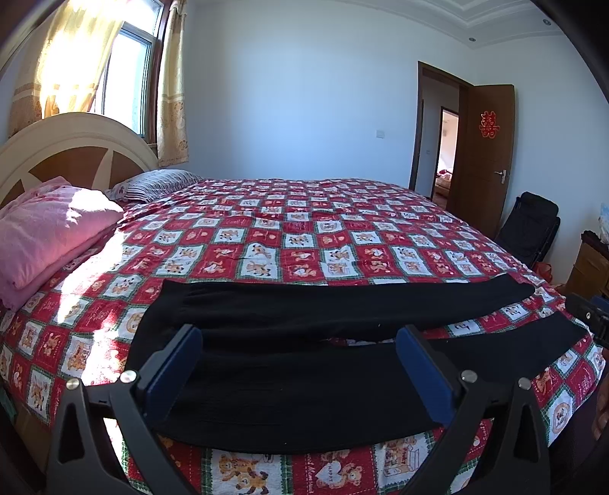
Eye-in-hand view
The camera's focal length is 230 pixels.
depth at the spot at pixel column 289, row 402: 0.22m
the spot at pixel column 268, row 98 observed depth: 1.90m
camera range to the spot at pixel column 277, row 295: 0.39m
